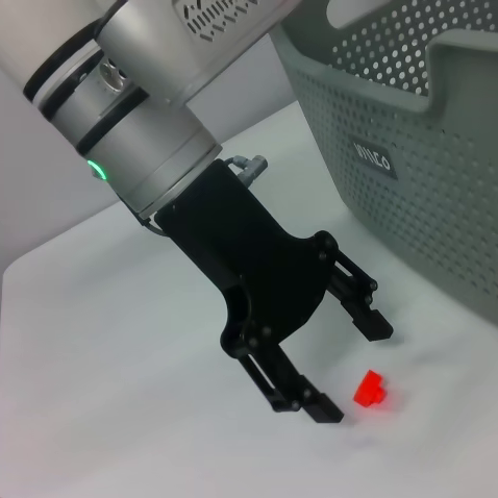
the small red block seen at (374, 391)_width (cm): 1.5
nearest to cam (the storage bin seen at (479, 208)|the small red block seen at (374, 391)): storage bin
point-to-point distance the storage bin seen at (479, 208)–the small red block seen at (374, 391) (cm): 12.5
